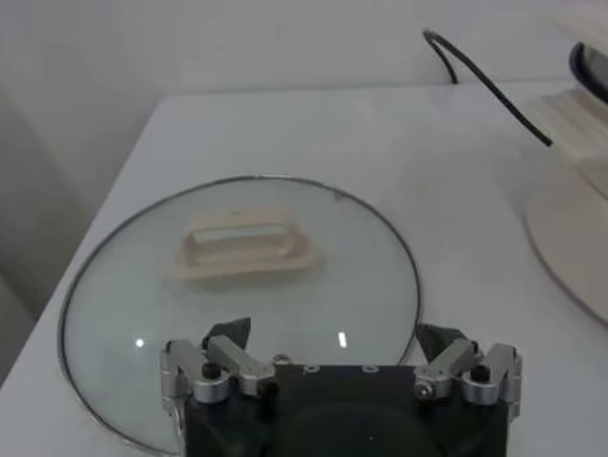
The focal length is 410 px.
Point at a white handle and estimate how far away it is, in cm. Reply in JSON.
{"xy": [601, 149], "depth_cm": 23.7}
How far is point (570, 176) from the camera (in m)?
0.301
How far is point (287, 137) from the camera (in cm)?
50.5
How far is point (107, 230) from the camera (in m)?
0.379
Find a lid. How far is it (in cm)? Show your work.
Pixel: (323, 281)
Edge pixels: (64, 367), (397, 235)
Apparent size = √((397 - 64)² + (367 - 235)²) = 358 px
Physical size ≈ 27.7 cm
Distance from the camera = focal length × physical size / apparent size = 410 × 27.7 / 358 = 31.7 cm
